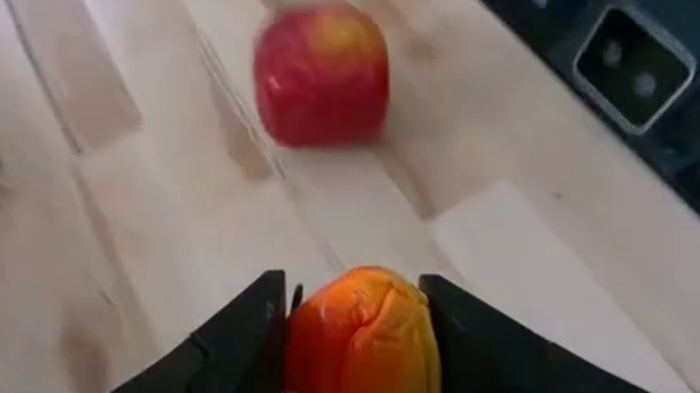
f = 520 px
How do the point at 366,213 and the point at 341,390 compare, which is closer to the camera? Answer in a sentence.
Checking the point at 366,213 against the point at 341,390, the one with less depth is the point at 341,390.
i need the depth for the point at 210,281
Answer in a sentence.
The z-distance from the camera to the point at 210,281 is 226 millimetres.
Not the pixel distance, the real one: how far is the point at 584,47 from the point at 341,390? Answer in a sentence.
A straight line from the point at 584,47 to the point at 341,390 would be 202 millimetres long.
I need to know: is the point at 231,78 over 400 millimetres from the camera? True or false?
False.
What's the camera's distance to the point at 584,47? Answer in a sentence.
In camera coordinates, the point at 584,47 has a depth of 233 millimetres.
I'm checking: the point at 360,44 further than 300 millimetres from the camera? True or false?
False.
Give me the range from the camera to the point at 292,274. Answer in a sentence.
From where the picture was taken, the point at 292,274 is about 224 millimetres away.
